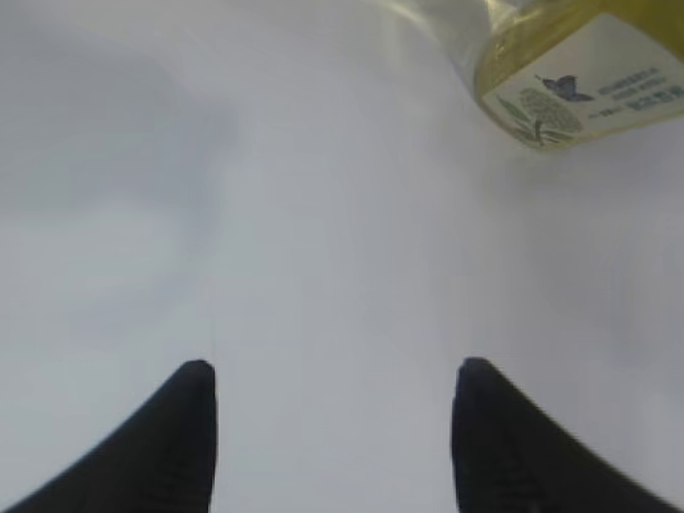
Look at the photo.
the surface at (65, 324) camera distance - 27.9 centimeters
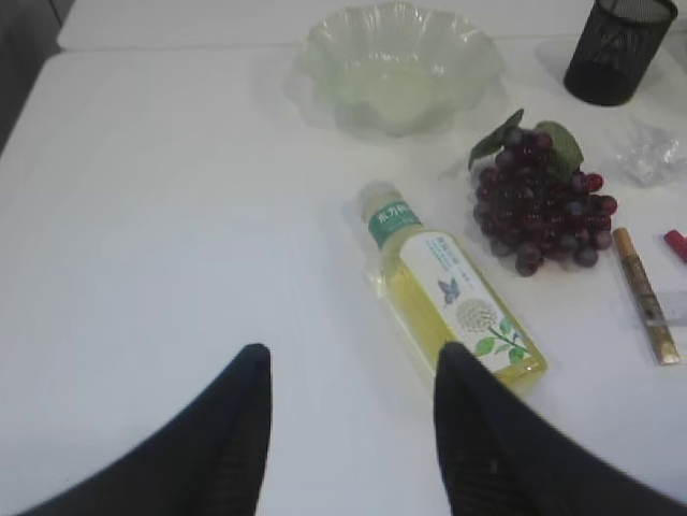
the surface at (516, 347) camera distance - 34.5 centimeters
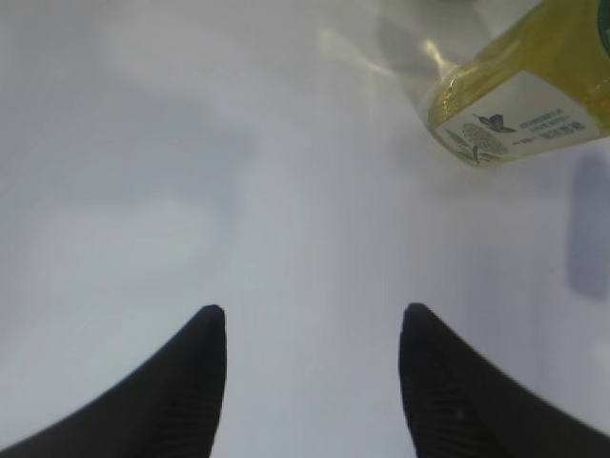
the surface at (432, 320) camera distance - 10.9 centimeters
